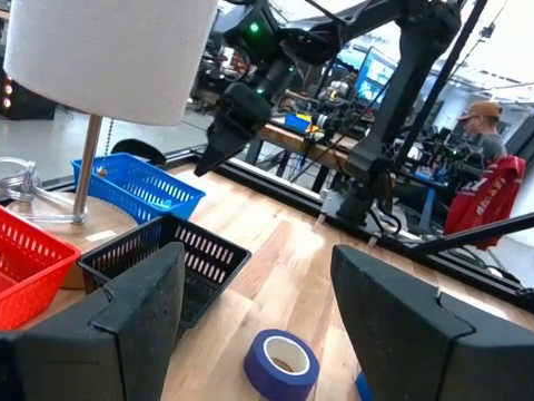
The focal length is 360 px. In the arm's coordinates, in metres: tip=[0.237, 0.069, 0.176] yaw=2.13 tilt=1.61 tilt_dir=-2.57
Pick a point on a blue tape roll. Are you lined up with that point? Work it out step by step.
Blue tape roll: at (280, 360)
Where the gripper would land, going straight down: below the image
Offset right in the image ≈ 0.095 m
Offset up in the image ≈ 0.173 m
Image right, in the arm's axes = (cos(yaw), sin(yaw)) = (cos(2.13), sin(2.13)) = (-0.531, 0.848)
Image up, in the arm's axes = (-sin(yaw), cos(yaw)) = (-0.848, -0.531)
Move = offset right · image right + offset up · image up = 0.095 · (-0.531, 0.848) + 0.173 · (-0.848, -0.531) = (-0.197, -0.011) m
New position = tip + move = (0.237, 0.069) + (-0.197, -0.011) = (0.040, 0.058) m
Distance to move = √((-0.197)² + (-0.011)²) = 0.197 m
Lined up (within 0.02 m)? 0.197 ≥ 0.02, so no
